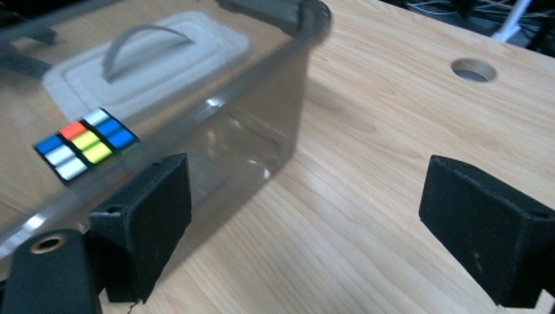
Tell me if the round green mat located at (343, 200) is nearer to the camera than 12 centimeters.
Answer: No round green mat in view, so I can't say.
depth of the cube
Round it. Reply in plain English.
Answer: Approximately 21 centimeters.
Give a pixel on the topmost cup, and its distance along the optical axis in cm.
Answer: No topmost cup in view, so I can't say.
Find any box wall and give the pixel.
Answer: (262, 110)
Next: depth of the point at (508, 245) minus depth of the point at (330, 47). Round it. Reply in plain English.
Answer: -32 centimeters, approximately.
